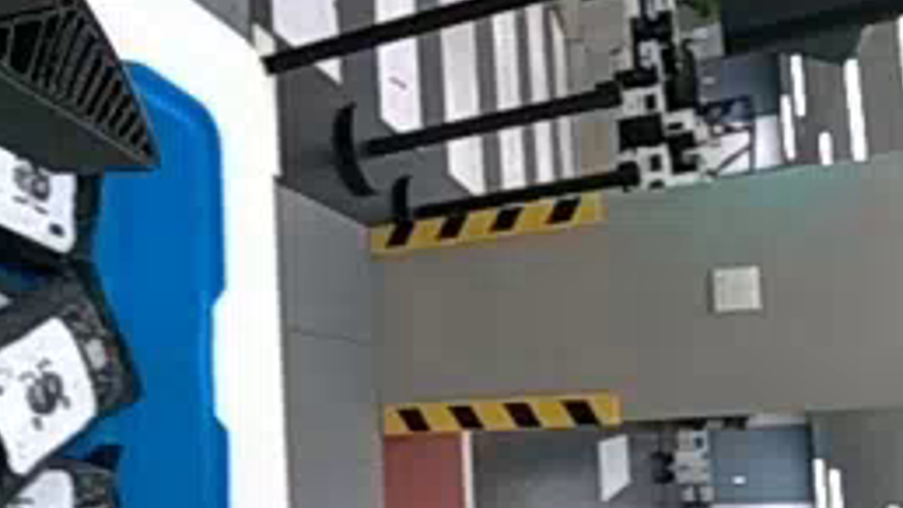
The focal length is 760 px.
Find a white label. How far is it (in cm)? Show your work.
Position in the image: (26, 383)
Edge pixels: (14, 346), (63, 443)
Size in pixels = sqrt((63 - 14)^2 + (443 - 346)^2) = 109 px
True size: about 5.3 cm
Distance from the camera = focal length * true size / size in pixels = 760 * 5.3 / 109 = 37.0 cm
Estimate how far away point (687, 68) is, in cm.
1000.6
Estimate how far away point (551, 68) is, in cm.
619.4
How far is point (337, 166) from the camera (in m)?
2.50
